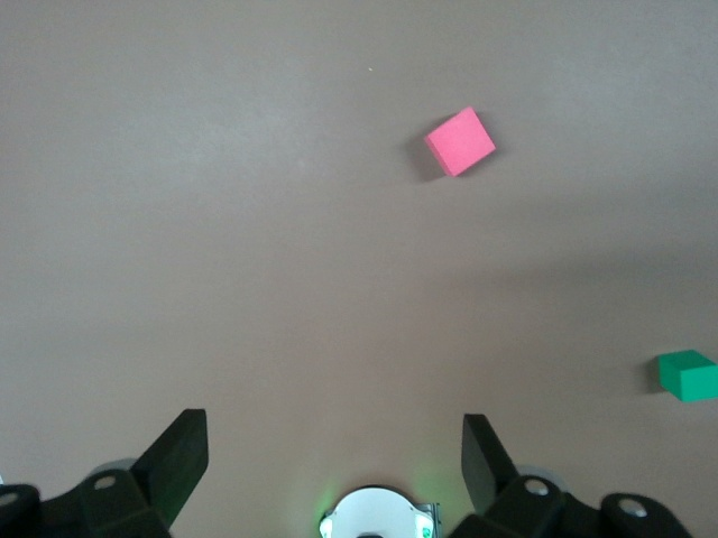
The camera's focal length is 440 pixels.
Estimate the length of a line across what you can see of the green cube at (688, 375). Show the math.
True size ≈ 7.3 cm
Edges: (688, 350), (688, 400)
Size in the image = 400 - 350 = 50 px
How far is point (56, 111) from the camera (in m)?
0.589
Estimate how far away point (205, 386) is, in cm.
68.3
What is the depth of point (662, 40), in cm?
52.8
